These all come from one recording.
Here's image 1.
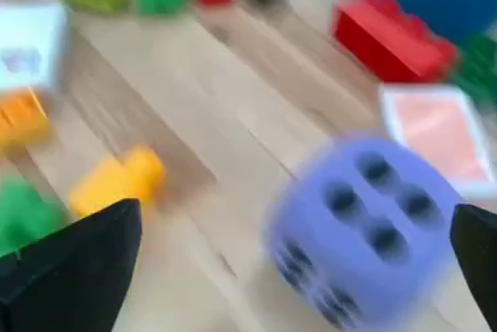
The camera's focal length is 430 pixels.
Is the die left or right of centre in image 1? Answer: right
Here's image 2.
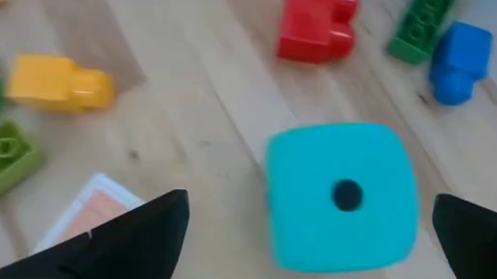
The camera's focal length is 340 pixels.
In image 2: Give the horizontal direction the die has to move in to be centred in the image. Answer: left
